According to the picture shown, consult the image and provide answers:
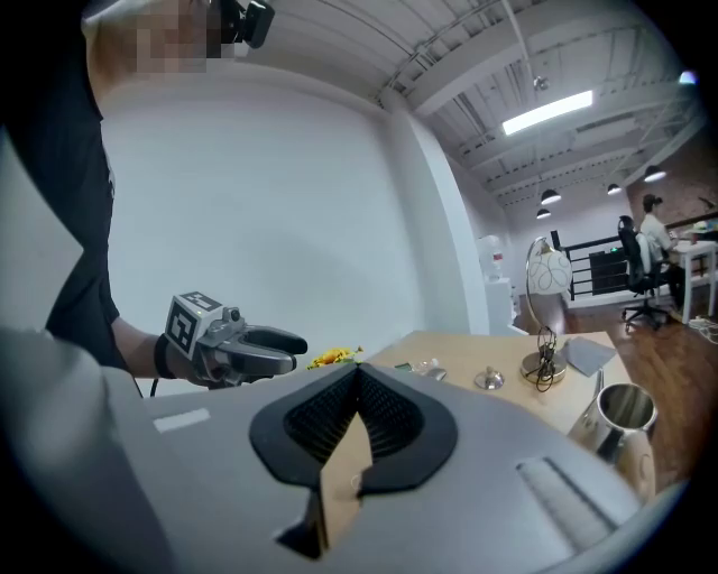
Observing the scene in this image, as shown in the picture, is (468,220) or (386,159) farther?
(468,220)

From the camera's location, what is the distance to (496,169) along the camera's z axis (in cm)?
284.7

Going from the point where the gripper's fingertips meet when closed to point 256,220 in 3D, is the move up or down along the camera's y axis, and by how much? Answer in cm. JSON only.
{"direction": "up", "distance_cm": 31.3}

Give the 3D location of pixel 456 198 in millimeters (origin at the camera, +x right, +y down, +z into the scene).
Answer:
(816, -718, 1252)

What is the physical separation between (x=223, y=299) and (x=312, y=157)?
0.844m

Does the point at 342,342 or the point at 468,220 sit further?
the point at 468,220

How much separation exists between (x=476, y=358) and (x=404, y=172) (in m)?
1.378

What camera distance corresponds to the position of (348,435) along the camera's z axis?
36.4cm

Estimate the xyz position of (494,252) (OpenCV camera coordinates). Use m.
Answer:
(1.330, -0.299, 1.420)

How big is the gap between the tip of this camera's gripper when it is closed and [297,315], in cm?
62.7

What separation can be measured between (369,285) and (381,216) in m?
0.463

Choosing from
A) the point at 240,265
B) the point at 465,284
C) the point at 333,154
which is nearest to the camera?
the point at 240,265

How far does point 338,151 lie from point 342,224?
0.524 m

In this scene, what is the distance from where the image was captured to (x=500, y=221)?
384.8 cm

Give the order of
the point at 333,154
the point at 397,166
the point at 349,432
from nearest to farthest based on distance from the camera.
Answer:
the point at 349,432
the point at 333,154
the point at 397,166

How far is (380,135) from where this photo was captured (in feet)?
3.939

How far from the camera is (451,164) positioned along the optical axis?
208.9cm

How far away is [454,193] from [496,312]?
3.960 feet

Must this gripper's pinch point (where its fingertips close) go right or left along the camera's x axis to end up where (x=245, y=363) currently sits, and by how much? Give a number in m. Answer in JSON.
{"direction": "left", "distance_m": 0.128}

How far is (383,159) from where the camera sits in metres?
1.147

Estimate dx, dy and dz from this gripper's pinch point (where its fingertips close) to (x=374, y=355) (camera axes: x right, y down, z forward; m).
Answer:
(0.078, 0.331, 0.736)

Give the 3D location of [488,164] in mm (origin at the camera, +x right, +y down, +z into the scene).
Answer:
(2716, -2521, 2640)

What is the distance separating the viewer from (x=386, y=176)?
113.4 centimetres

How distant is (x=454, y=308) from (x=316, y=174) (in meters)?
1.238

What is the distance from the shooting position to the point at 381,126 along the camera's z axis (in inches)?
48.87

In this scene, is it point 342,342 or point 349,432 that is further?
point 342,342

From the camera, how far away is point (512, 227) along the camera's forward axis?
4.578 m
